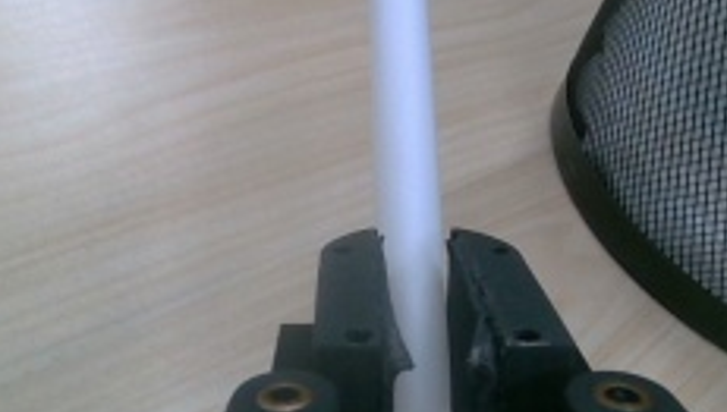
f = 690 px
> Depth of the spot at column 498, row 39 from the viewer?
about 32.3 centimetres
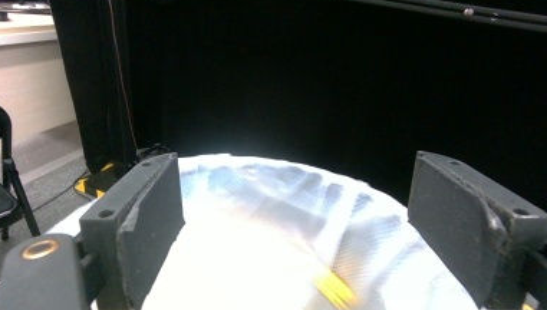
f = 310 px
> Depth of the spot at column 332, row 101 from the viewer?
about 118.3 centimetres
